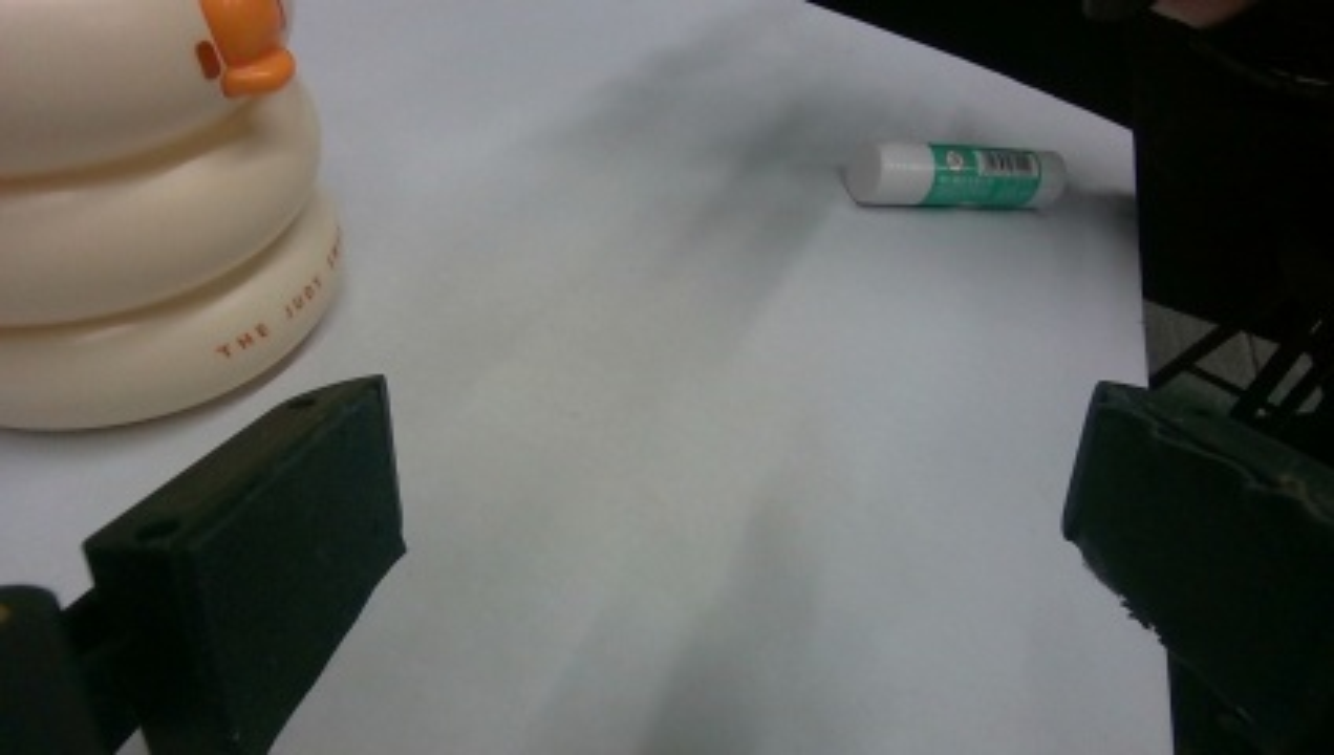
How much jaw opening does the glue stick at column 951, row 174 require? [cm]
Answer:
2.4 cm.
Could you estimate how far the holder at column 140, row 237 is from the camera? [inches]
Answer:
5.0 in.
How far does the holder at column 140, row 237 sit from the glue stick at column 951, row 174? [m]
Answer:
0.272 m.
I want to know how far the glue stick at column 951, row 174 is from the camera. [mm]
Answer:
281 mm.
